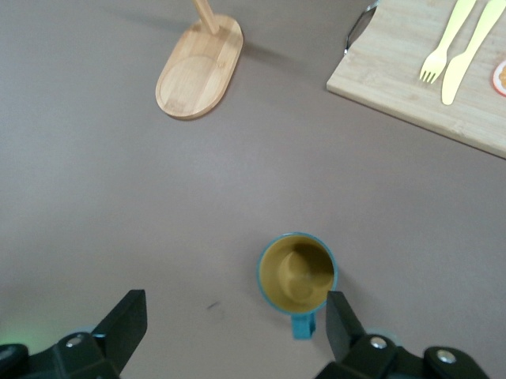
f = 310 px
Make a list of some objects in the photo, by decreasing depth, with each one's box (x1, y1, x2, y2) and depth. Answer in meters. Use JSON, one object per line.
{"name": "wooden cutting board", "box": [327, 0, 506, 158], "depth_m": 0.441}
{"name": "yellow fork", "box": [420, 0, 476, 84], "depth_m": 0.416}
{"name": "yellow knife", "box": [442, 0, 506, 105], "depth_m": 0.407}
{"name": "blue mug", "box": [257, 232, 338, 340], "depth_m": 0.398}

